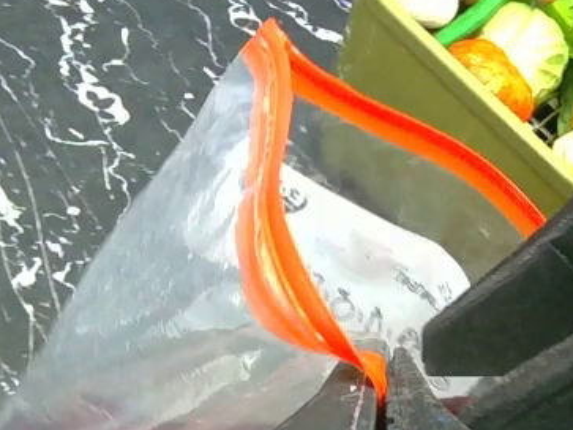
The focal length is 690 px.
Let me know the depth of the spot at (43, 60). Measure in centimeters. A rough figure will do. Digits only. 53
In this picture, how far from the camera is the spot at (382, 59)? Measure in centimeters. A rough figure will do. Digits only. 43
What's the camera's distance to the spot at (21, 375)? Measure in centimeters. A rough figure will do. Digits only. 40
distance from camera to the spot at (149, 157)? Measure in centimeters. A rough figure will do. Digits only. 50
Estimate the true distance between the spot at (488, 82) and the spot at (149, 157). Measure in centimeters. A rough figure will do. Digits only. 25
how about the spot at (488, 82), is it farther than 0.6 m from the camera No.
